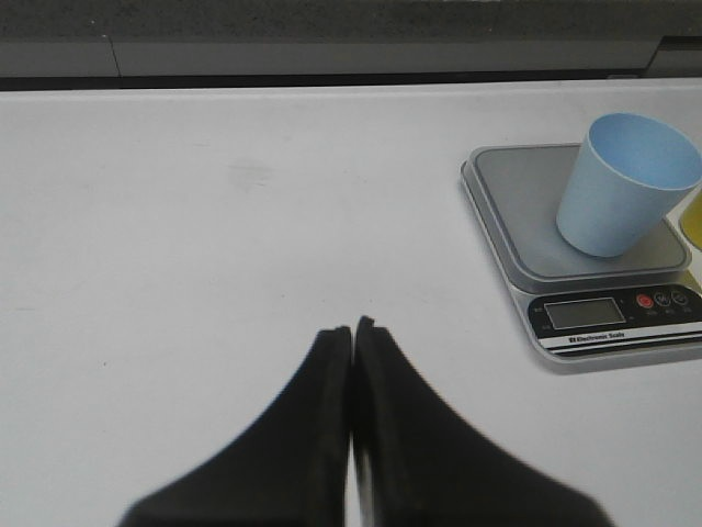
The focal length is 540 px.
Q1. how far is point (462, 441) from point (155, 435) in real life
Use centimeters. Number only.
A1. 30.0

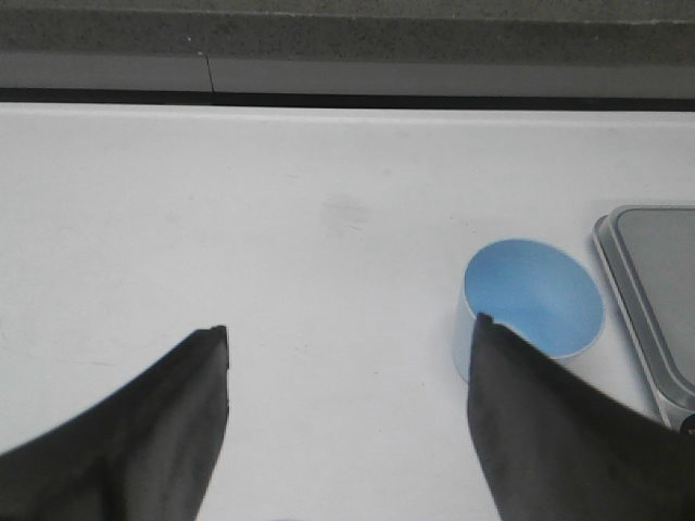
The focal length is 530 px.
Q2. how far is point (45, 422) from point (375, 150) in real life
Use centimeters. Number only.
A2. 31.7

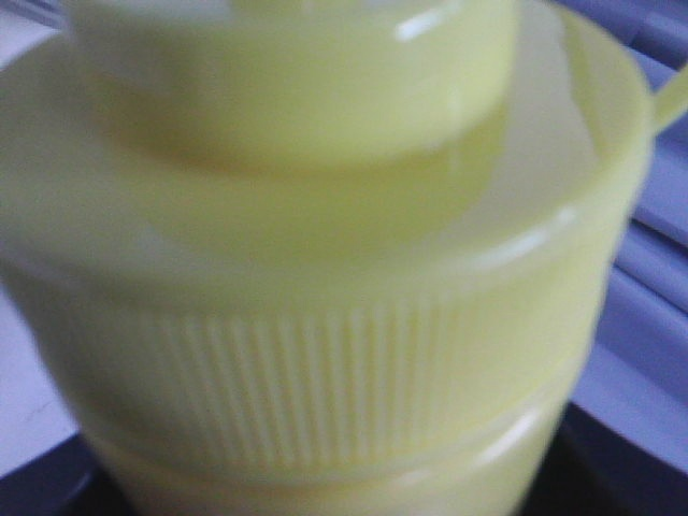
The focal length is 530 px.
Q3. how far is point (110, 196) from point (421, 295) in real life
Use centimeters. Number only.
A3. 8.0

